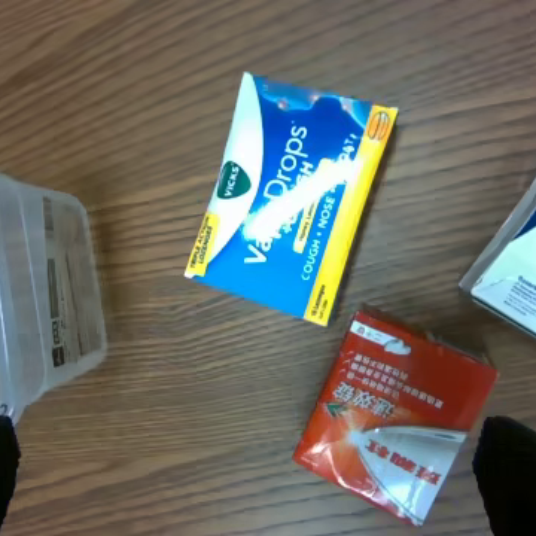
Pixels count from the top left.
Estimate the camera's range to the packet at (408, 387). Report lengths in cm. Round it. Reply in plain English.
The camera is separated from the packet at (408, 387) by 23 centimetres.

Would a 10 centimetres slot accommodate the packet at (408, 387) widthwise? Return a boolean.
true

